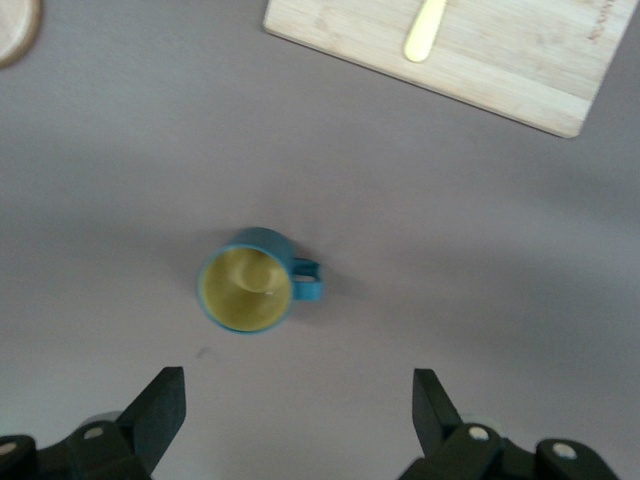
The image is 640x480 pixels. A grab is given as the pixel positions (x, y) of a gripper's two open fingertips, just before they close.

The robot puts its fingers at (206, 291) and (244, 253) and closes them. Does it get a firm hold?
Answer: No

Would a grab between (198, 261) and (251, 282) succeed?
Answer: Yes

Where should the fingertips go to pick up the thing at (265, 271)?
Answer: [[201, 265], [296, 251]]

